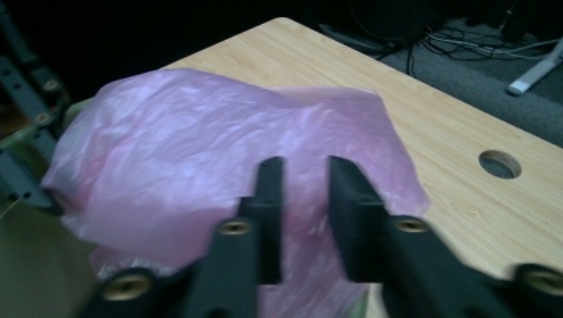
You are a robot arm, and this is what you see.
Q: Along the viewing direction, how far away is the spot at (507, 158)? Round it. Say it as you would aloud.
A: Thirty-eight centimetres.
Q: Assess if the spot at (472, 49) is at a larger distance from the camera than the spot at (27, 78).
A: Yes.
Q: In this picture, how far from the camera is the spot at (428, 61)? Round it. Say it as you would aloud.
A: One hundred sixty-five centimetres.
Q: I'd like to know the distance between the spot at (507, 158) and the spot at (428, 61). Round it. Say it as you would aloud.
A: One hundred forty-eight centimetres.
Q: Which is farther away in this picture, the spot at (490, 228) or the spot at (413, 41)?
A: The spot at (413, 41).
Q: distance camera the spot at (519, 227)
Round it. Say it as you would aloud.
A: Thirty-two centimetres.
